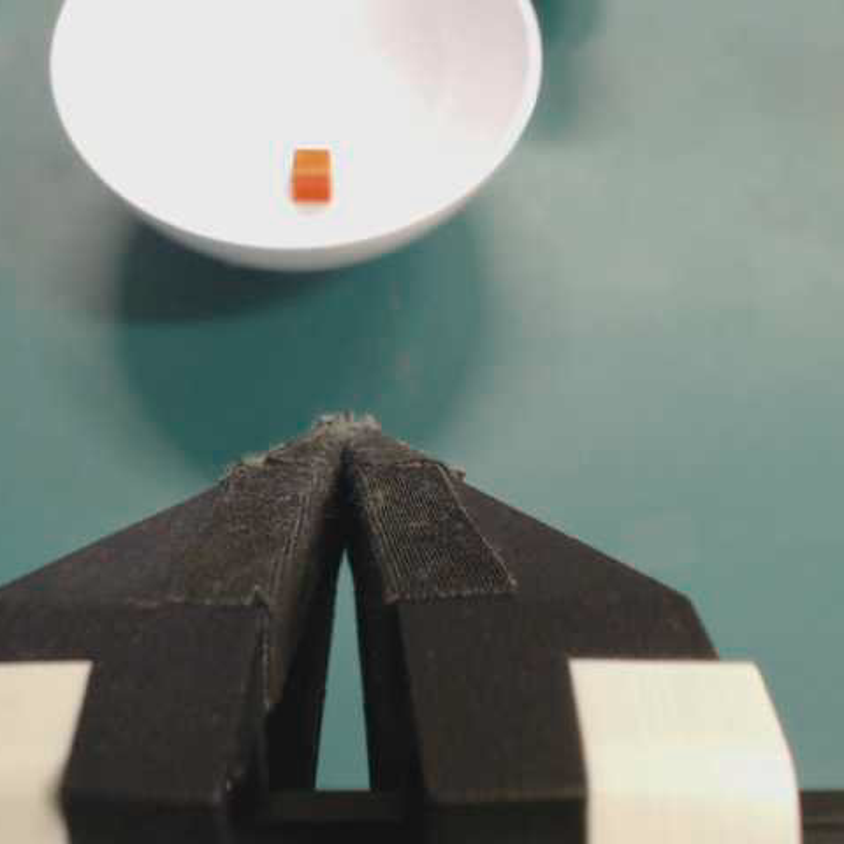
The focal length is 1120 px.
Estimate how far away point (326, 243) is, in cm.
30.7
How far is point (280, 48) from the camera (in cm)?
41.8
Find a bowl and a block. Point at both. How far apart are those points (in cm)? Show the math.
Bowl: pixel (145, 159), depth ≈ 36.7 cm
Block: pixel (313, 173), depth ≈ 38.3 cm
Gap across the image ≈ 5.5 cm
Depth gap = 38.3 − 36.7 = 1.6 cm
Total distance = √(gap across the image² + depth gap²) = √(5.5² + 1.6²) = 5.7 cm
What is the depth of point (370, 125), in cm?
40.8
